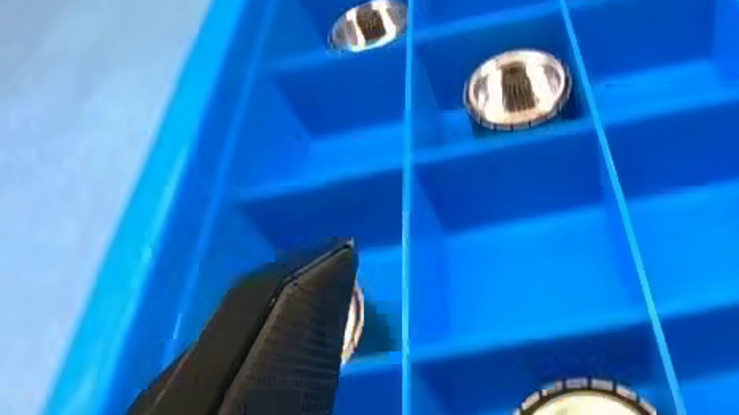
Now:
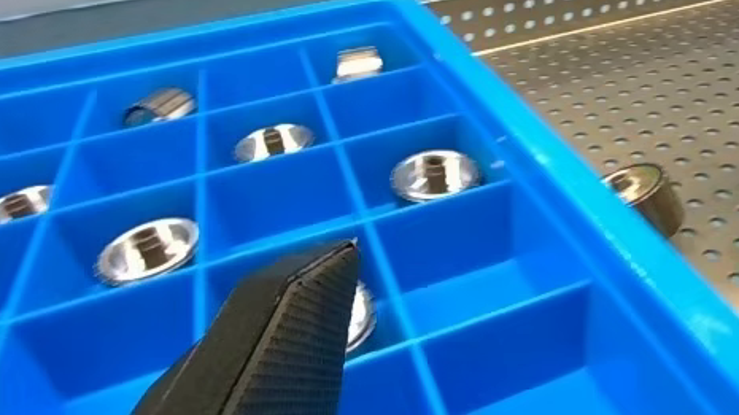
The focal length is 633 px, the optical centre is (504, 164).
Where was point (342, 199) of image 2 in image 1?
[713, 42]
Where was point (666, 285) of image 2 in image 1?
out of view
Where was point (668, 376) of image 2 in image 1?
out of view
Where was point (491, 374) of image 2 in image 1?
out of view
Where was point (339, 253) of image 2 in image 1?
on the gripper
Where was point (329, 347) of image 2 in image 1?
on the gripper
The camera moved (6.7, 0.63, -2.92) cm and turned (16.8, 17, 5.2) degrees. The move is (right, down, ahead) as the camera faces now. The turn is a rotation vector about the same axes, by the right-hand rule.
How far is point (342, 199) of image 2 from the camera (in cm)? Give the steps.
In image 1: (713, 42)
Lens distortion: small
Without the rotation = (713, 42) rotated by (-16.8, -17, -5.2) degrees = (513, 223)
Disparity in x = 513 − 342 = 171 px
Pixels from centre = 513 − 504 = 9 px
Depth = (focal length × move right − pixels from centre × move ahead) ÷ disparity = (633 × 6.7 − 9 × (-2.92)) ÷ 171 = (4241.1 − (-26.28)) ÷ 171 = 4267.38 ÷ 171 = 25.0 cm
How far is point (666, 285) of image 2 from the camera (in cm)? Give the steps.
In image 1: out of view, so can't triangulate
Depth by eye ≈ 14.8 cm
